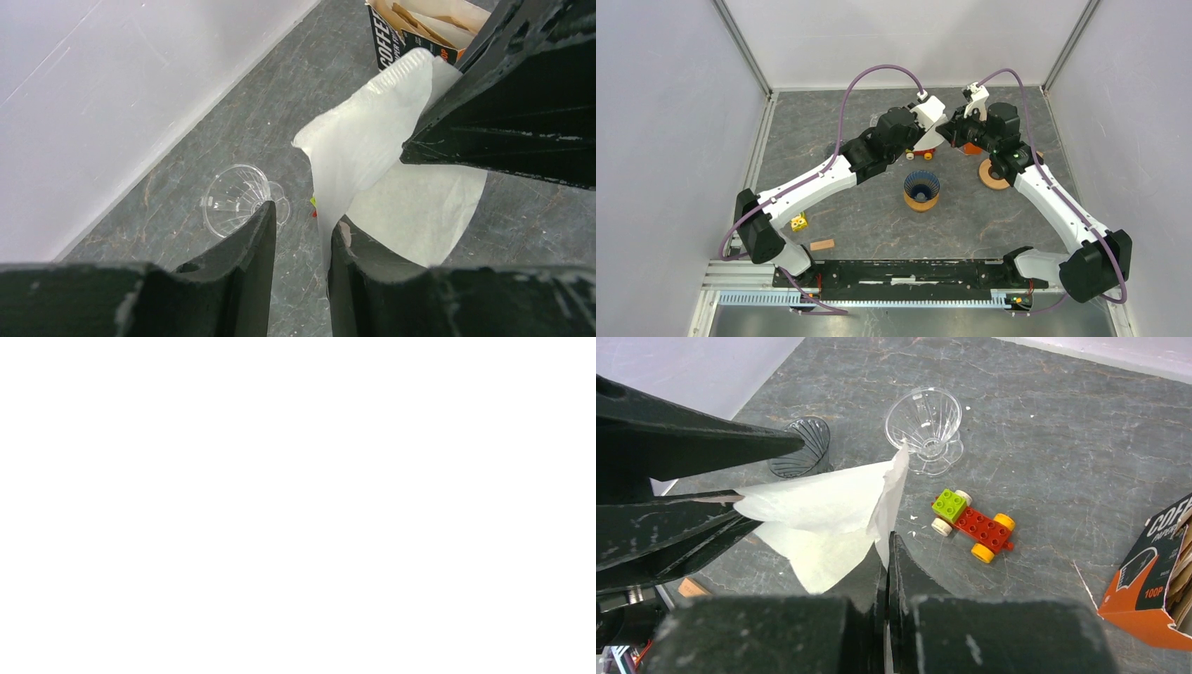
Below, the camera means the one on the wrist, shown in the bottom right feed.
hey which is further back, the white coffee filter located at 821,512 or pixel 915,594 the white coffee filter located at 821,512
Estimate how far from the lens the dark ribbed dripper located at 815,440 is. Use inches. roughly 19.6 inches
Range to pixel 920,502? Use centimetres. roughly 45.2 centimetres
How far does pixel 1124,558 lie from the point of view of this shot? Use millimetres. roughly 345 millimetres
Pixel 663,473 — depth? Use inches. roughly 5.6 inches
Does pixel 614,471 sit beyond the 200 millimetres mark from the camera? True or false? false
